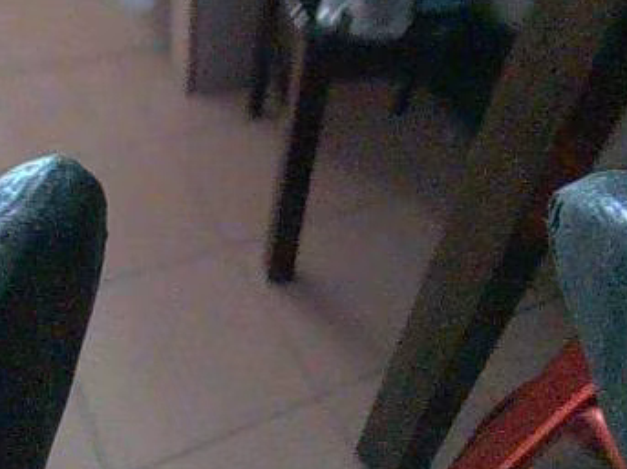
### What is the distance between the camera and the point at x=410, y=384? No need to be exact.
29 inches

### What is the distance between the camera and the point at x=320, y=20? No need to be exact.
31 inches

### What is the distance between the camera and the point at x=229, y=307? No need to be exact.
39 inches

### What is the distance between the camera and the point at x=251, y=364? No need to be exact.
37 inches

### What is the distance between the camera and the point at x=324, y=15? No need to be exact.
31 inches

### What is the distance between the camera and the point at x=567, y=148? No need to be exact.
19 inches

